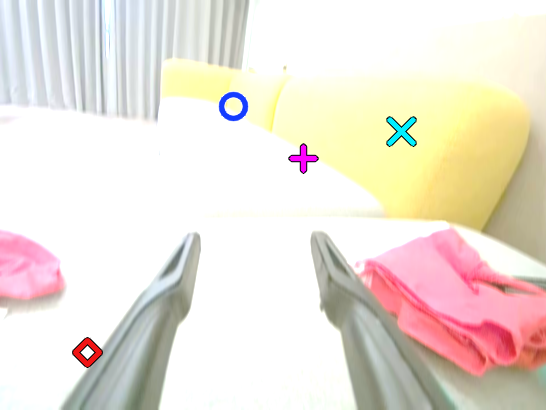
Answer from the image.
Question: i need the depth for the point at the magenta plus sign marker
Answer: Around 0.96m.

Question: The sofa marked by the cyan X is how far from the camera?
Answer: About 0.78m from the camera.

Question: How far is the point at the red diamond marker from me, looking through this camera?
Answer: Looks like 0.17m.

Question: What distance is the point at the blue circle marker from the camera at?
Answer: Maybe 2.37m.

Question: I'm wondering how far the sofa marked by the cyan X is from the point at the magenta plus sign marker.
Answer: About 0.31m.

